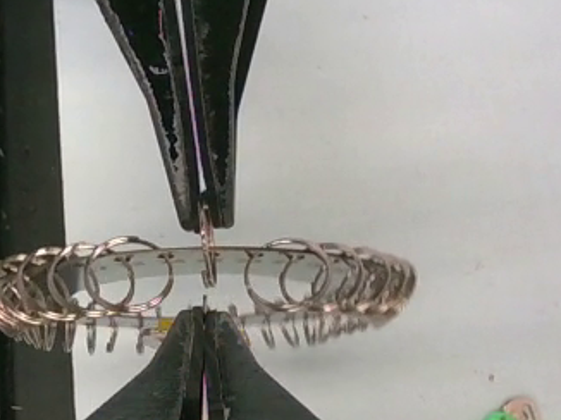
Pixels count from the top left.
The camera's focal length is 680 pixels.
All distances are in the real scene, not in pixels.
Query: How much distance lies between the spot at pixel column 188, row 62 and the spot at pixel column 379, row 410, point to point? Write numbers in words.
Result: Thirty-one centimetres.
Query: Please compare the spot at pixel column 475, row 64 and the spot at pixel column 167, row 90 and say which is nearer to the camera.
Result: The spot at pixel column 167, row 90.
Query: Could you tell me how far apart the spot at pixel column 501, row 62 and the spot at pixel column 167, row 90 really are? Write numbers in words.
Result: Forty-one centimetres.
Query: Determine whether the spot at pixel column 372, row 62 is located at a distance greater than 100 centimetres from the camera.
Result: No.
